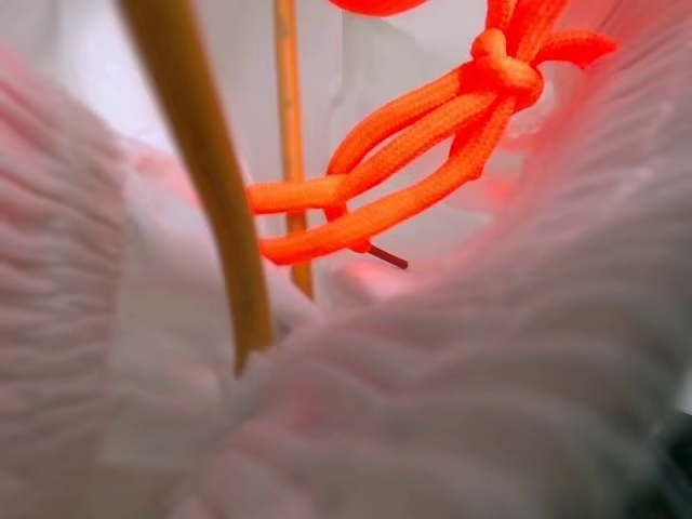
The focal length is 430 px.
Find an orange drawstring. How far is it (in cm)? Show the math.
Pixel: (469, 105)
Opposite edges: (400, 98), (465, 182)
Span in the image = √((465 - 400)² + (182 - 98)²) = 106 px
Actual span ≈ 3.1 cm
Distance = focal length · actual span / span in the image = 430 · 3.1 / 106 = 12.6 cm
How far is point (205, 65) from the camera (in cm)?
10.5
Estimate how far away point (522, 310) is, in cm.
8.4
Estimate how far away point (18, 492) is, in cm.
9.2
